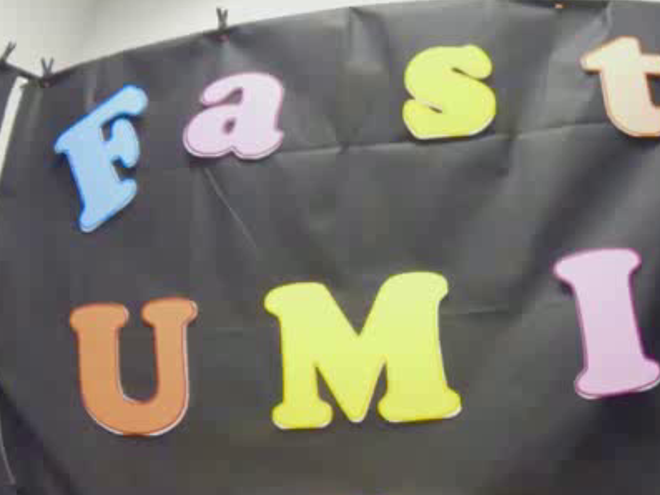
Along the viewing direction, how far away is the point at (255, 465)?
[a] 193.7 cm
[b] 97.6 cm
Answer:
[b]
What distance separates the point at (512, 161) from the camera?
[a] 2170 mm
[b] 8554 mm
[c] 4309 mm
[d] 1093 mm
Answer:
[d]
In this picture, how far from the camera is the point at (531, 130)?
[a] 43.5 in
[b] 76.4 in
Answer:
[a]
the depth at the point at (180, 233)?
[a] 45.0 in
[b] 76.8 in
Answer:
[a]
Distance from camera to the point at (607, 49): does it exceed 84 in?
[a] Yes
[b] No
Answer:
[b]
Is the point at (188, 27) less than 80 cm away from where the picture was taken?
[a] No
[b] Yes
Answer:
[a]
